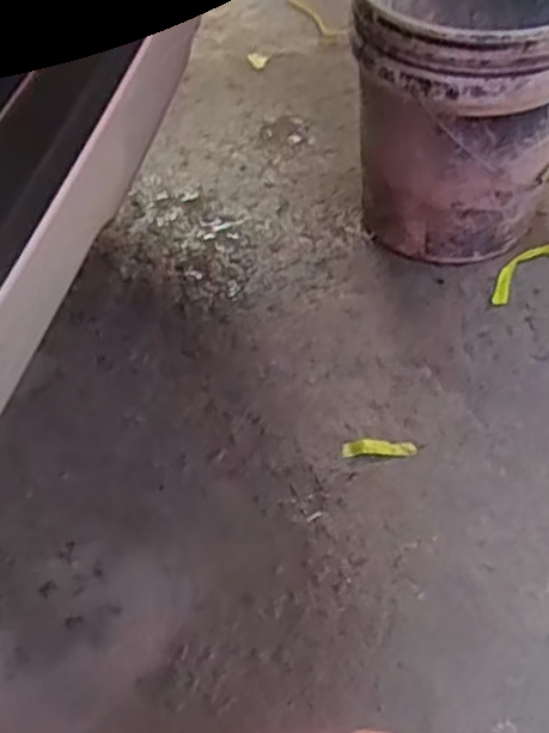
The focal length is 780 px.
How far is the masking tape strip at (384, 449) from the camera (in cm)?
89.6
